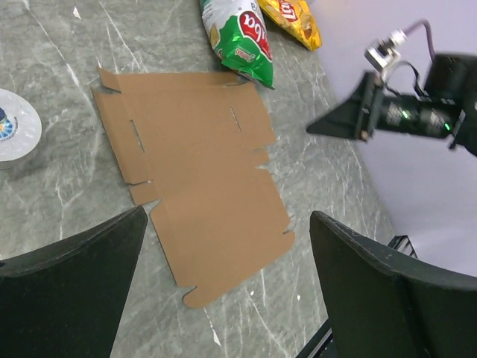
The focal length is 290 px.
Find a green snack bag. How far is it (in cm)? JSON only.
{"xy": [234, 25], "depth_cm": 46.7}
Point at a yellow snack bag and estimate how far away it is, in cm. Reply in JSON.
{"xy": [292, 15], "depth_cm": 67.9}
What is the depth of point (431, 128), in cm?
41.3
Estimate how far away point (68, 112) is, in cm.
36.6
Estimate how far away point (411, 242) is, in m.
0.820
